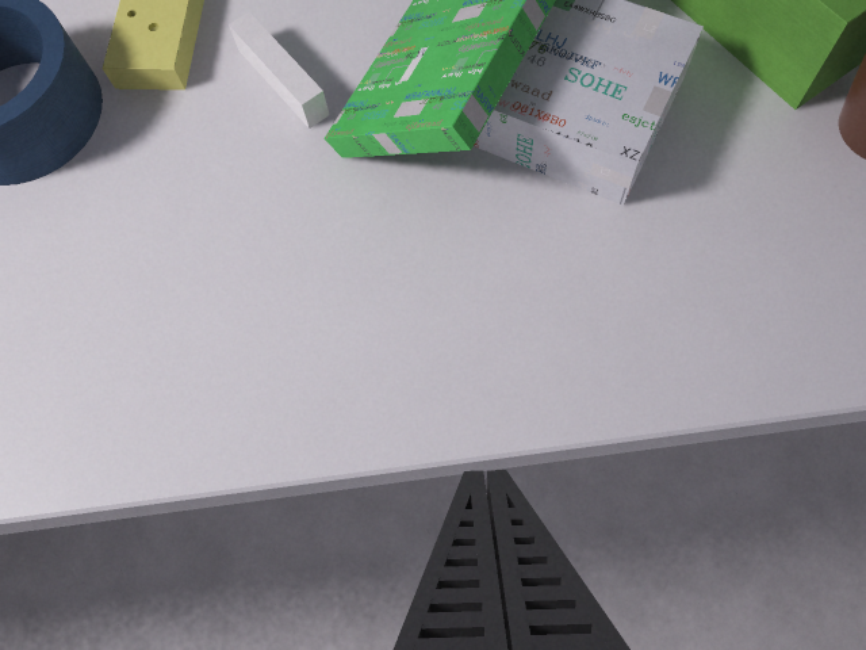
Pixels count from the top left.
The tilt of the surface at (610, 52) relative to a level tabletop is 0 deg.
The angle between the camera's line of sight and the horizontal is 68 deg.
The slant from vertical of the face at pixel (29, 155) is 0 deg.
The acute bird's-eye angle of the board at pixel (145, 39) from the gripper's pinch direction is 85 deg.
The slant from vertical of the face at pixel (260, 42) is 90 deg.
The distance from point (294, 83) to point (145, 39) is 99 millimetres.
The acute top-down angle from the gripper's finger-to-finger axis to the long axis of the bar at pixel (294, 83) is 53 deg.
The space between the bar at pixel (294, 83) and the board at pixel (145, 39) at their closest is 28 millimetres.
